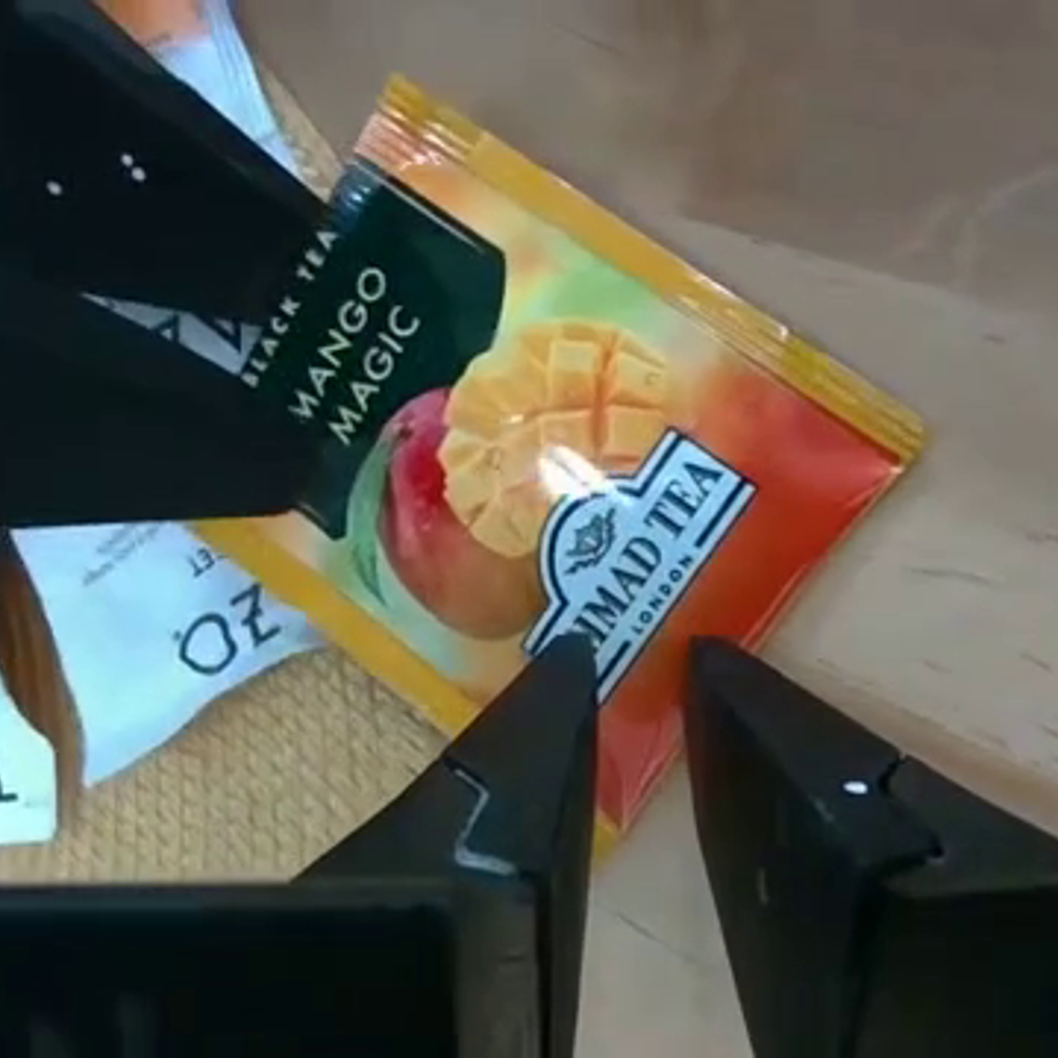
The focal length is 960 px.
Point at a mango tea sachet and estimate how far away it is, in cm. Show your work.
Pixel: (571, 530)
Opposite edges: (276, 306), (769, 627)
Apparent size = sqrt((769 - 276)^2 + (627 - 306)^2) = 588 px
True size: about 7.5 cm
Depth = focal length * true size / apparent size = 960 * 7.5 / 588 = 12.2 cm
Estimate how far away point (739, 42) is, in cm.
11.5
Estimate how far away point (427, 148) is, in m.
0.120
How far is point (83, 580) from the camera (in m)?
0.154
